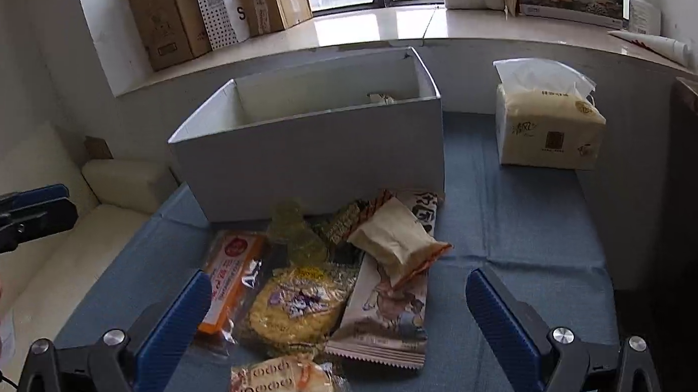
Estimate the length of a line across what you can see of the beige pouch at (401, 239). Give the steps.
Physical size ≈ 4.8 cm
Opposite edges: (377, 261), (420, 222)
Apparent size = sqrt((420 - 377)^2 + (261 - 222)^2) = 58 px
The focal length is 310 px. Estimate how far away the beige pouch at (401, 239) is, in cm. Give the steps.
Depth = focal length * physical size / apparent size = 310 * 4.8 / 58 = 25.7 cm
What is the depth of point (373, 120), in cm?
27.0
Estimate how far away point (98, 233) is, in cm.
87.1
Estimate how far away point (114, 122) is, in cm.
86.4
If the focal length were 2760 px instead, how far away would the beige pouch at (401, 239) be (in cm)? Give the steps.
Depth = focal length * physical size / apparent size = 2760 * 4.8 / 58 = 228.4 cm
